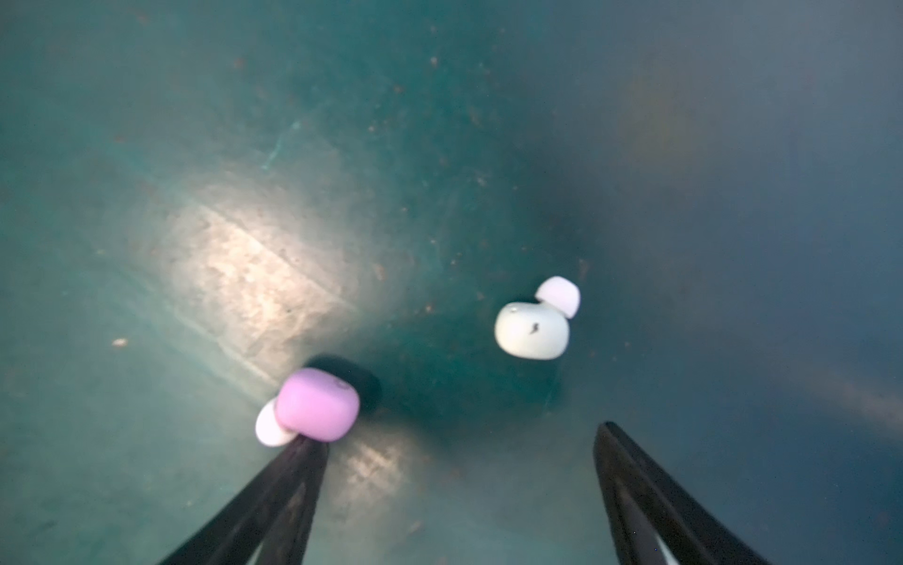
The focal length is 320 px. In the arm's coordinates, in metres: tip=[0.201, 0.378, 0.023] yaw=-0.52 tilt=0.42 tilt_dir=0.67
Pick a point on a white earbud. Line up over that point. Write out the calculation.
White earbud: pixel (533, 332)
Going straight down, the gripper lands at: (462, 428)
Gap right in the image ≈ 0.019 m
Gap up in the image ≈ 0.033 m
Image right, in the arm's axes = (cos(yaw), sin(yaw)) = (cos(-0.52), sin(-0.52)) = (0.868, -0.497)
Image up, in the arm's axes = (-sin(yaw), cos(yaw)) = (0.497, 0.868)
Move = gap right × image right + gap up × image up = 0.019 × (0.868, -0.497) + 0.033 × (0.497, 0.868) = (0.033, 0.019) m
Goal = tip + move = (0.201, 0.378) + (0.033, 0.019) = (0.234, 0.397) m
Length of the move = √(0.033² + 0.019²) = 0.038 m
Lined up already (within 0.02 m)? 0.038 ≥ 0.02, so no
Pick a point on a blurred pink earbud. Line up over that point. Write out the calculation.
Blurred pink earbud: pixel (317, 411)
Going straight down, the gripper lands at: (462, 428)
Gap right in the image ≈ -0.042 m
Gap up in the image ≈ 0.014 m
Image right, in the arm's axes = (cos(yaw), sin(yaw)) = (cos(-0.52), sin(-0.52)) = (0.868, -0.497)
Image up, in the arm's axes = (-sin(yaw), cos(yaw)) = (0.497, 0.868)
Move = gap right × image right + gap up × image up = -0.042 × (0.868, -0.497) + 0.014 × (0.497, 0.868) = (-0.029, 0.033) m
Goal = tip + move = (0.201, 0.378) + (-0.029, 0.033) = (0.172, 0.411) m
Length of the move = √((-0.029)² + 0.033²) = 0.044 m
Lined up already (within 0.02 m)? 0.044 ≥ 0.02, so no
